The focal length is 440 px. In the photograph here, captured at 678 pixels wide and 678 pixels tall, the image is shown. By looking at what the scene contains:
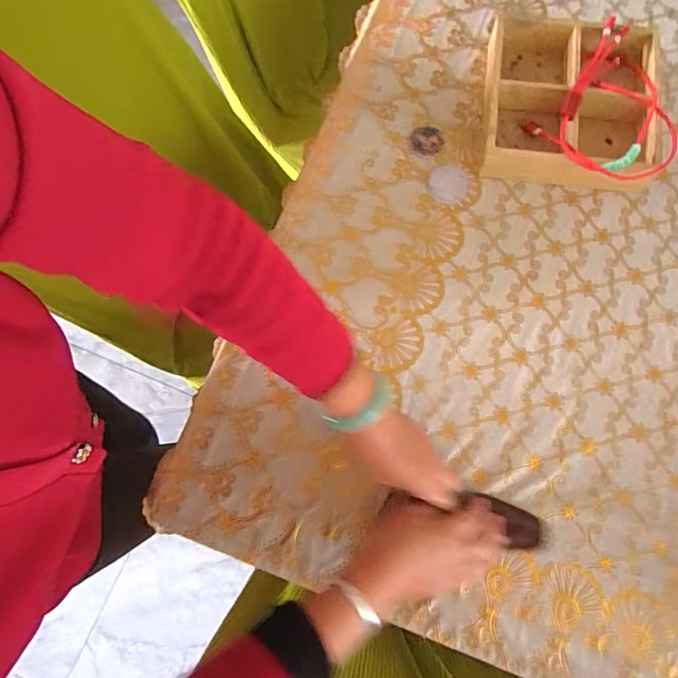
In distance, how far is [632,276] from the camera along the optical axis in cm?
50.6

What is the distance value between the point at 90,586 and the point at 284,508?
1129 mm

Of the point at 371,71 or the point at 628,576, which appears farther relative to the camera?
the point at 371,71

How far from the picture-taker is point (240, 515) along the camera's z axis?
0.464m

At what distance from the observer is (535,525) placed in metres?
0.439

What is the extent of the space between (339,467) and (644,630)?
1.143 ft

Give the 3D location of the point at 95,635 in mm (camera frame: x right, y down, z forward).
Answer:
(-590, 724, 1068)

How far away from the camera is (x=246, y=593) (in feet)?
1.674

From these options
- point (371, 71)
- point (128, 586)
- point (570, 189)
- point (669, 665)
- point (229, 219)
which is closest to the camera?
point (229, 219)

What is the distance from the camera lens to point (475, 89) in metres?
0.586

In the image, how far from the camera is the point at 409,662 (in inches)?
22.57

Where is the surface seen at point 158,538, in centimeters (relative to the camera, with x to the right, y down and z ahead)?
(-50.1, 56.0, 122.8)

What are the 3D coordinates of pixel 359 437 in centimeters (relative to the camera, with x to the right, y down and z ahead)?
(1.9, 8.7, 38.0)

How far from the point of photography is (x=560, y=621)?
1.380 feet

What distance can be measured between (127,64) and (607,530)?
2.653 feet

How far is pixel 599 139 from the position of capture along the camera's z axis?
56.1 centimetres

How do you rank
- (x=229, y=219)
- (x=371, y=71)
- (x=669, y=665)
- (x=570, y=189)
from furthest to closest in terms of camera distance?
1. (x=371, y=71)
2. (x=570, y=189)
3. (x=669, y=665)
4. (x=229, y=219)

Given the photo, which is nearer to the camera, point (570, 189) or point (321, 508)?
point (321, 508)

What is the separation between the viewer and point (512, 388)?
0.479 metres

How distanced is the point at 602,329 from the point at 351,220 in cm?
32.4

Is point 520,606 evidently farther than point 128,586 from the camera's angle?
No

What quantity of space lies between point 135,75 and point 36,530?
608 mm

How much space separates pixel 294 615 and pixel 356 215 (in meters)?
0.430
